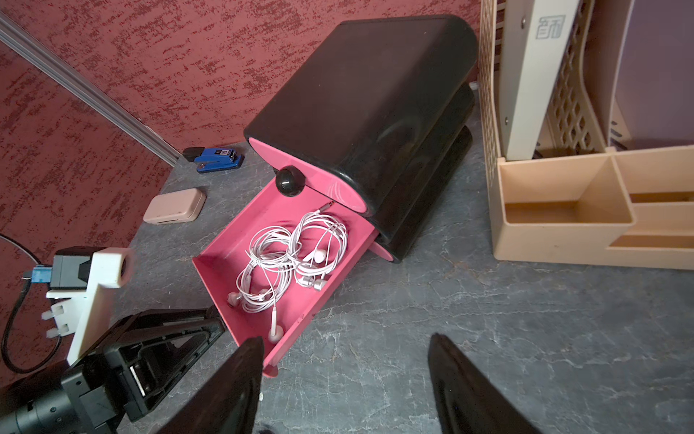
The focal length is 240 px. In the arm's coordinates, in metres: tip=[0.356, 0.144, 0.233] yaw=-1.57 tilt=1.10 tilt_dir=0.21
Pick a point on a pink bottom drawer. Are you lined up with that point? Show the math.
Pink bottom drawer: at (220, 263)
Where the gripper would land if lowered vertically: (423, 376)
Error right in the image ≈ -0.254 m
Error up in the image ≈ 0.131 m
Image right, in the arm's axes = (cos(yaw), sin(yaw)) = (cos(-1.57), sin(-1.57)) = (0.001, -1.000)
Image up, in the arm's axes = (-sin(yaw), cos(yaw)) = (1.000, 0.001)
Move = error right × image right + error up × image up = -0.254 × (0.001, -1.000) + 0.131 × (1.000, 0.001) = (0.131, 0.254) m
Goal = tip + move = (0.356, 0.144) + (0.131, 0.254) = (0.487, 0.398) m
Length of the move = √(0.131² + 0.254²) = 0.286 m
Lined up (within 0.02 m)? 0.286 ≥ 0.02, so no
